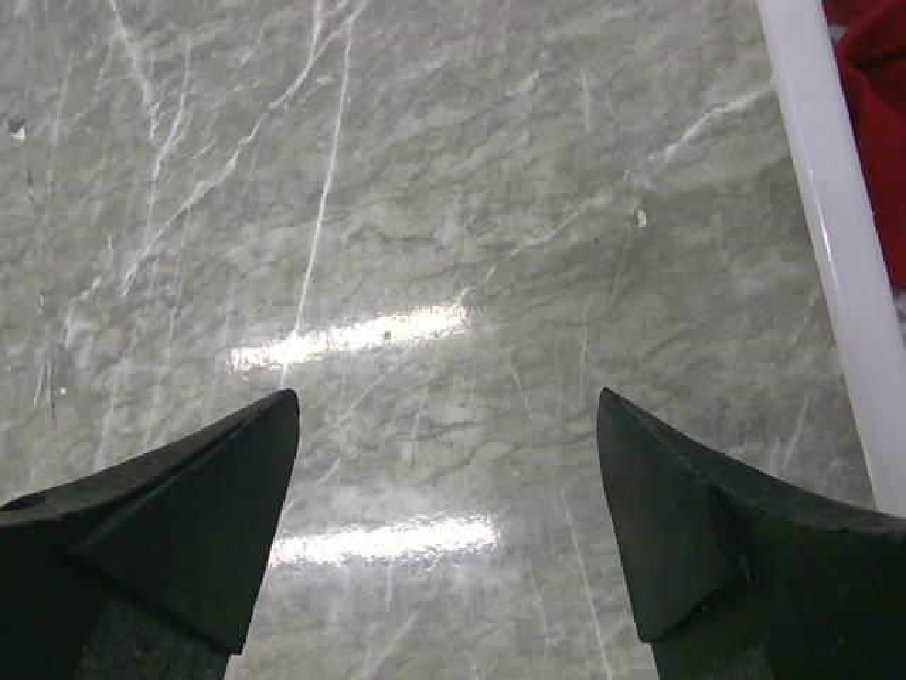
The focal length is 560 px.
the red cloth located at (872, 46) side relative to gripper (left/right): right
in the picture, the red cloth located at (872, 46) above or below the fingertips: above
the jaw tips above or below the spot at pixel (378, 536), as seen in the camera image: above
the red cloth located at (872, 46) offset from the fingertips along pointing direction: 12.4 centimeters
